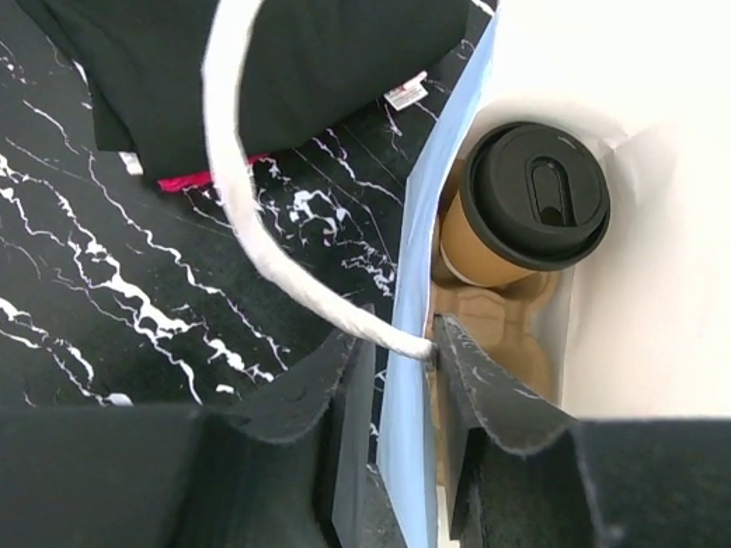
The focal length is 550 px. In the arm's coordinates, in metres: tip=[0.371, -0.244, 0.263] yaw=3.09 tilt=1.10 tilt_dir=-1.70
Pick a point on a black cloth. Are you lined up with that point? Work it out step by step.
Black cloth: pixel (366, 3)
Going straight down, the gripper lands at: (355, 356)
Offset right in the picture ~ -0.005 m, ignoring height (the point only appears right of the landing spot because of the viewpoint)
Offset up in the picture ~ 0.237 m
Picture right, in the arm's axes = (cos(yaw), sin(yaw)) = (cos(3.09), sin(3.09)) = (-0.999, 0.052)
Picture up, in the arm's axes = (-sin(yaw), cos(yaw)) = (-0.052, -0.999)
Move = offset right * picture right + offset up * picture up = -0.005 * (-0.999, 0.052) + 0.237 * (-0.052, -0.999) = (-0.007, -0.237) m
New position = tip + move = (0.371, -0.244) + (-0.007, -0.237) = (0.364, -0.481) m
Length of the move = sqrt((-0.007)**2 + (-0.237)**2) = 0.237 m
Lined up (within 0.02 m)? 0.237 >= 0.02, so no
